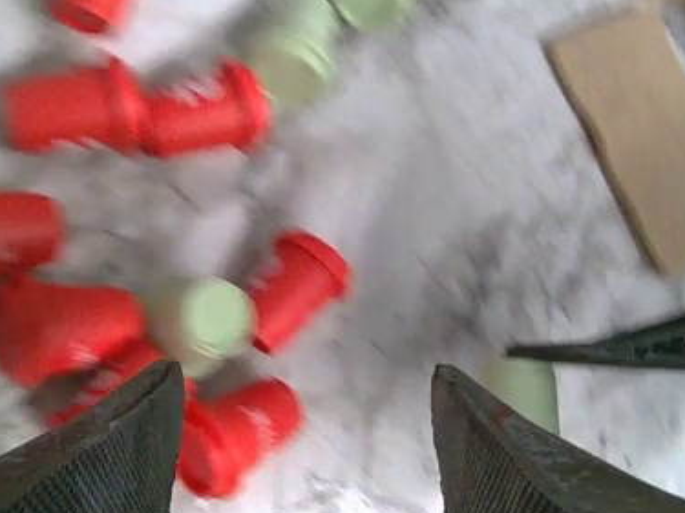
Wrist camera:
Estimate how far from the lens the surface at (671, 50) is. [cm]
approximately 45.0 centimeters

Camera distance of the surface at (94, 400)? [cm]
approximately 22.0 centimeters

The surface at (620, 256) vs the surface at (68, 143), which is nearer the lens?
the surface at (68, 143)

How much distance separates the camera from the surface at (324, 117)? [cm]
approximately 32.2 centimeters

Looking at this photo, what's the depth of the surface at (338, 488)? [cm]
approximately 28.4 centimeters

